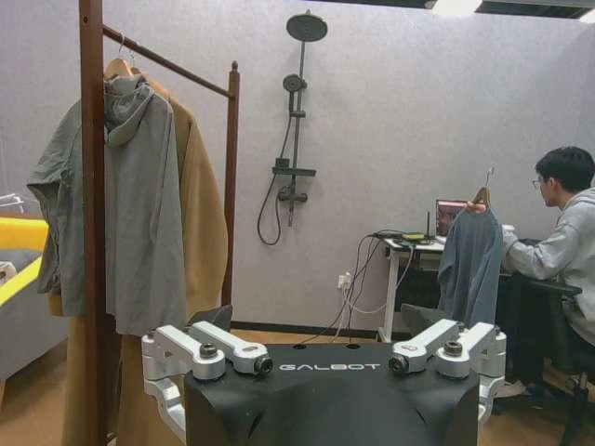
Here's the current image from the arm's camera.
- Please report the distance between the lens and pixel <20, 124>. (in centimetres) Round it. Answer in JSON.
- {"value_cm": 237}
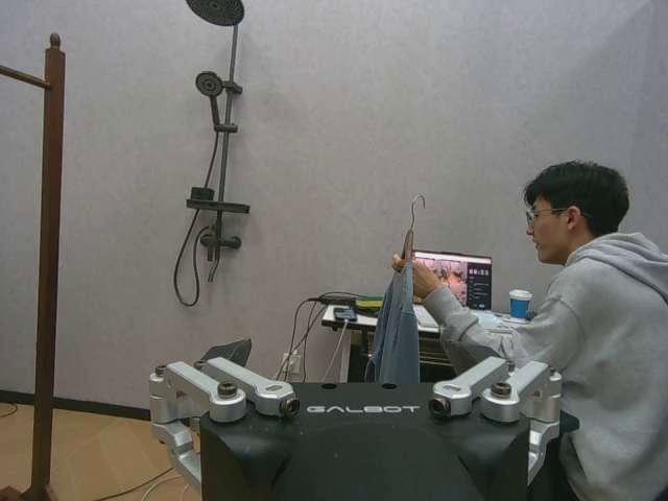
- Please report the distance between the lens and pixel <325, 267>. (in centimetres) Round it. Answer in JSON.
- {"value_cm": 192}
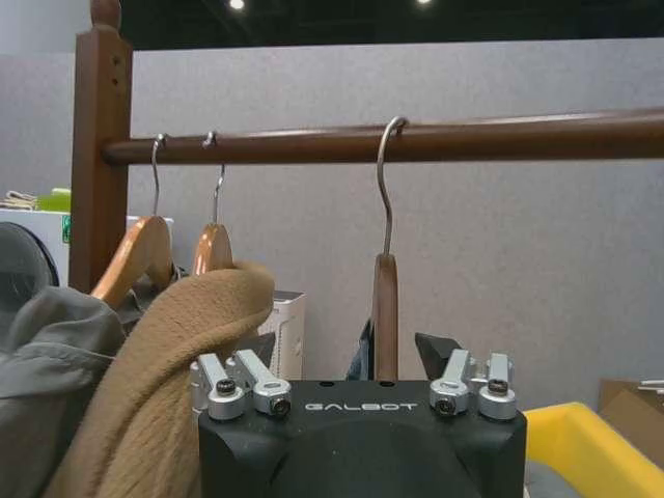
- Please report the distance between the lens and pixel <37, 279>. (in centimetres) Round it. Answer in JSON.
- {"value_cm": 138}
